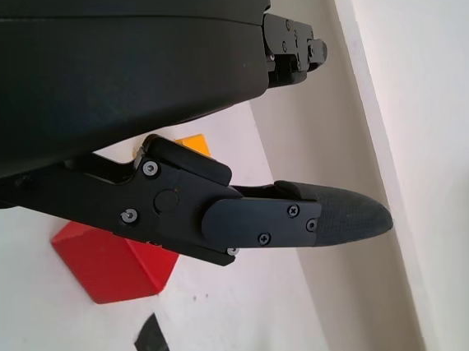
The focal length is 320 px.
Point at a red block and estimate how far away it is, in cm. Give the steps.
Position in the image: (110, 260)
Endpoints: (57, 254), (165, 286)
Size in pixels = sqrt((165 - 57)^2 + (286 - 254)^2) = 113 px
Physical size ≈ 5.9 cm
Distance from the camera = focal length * physical size / size in pixels = 320 * 5.9 / 113 = 16.7 cm
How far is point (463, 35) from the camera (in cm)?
57.3
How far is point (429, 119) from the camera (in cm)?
61.4
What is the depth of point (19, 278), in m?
0.145
